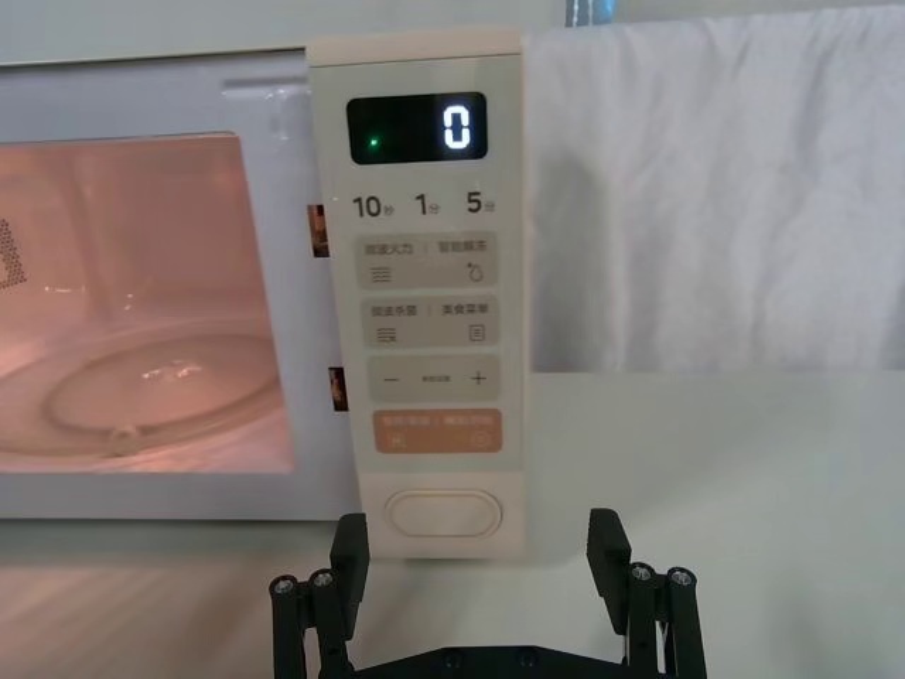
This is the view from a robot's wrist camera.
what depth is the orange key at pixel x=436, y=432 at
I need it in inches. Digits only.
10.1
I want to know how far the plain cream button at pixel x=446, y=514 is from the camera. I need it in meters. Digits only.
0.273
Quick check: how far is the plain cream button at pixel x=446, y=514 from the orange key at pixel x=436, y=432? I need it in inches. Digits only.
1.8
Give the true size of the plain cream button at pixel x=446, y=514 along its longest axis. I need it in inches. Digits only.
2.2
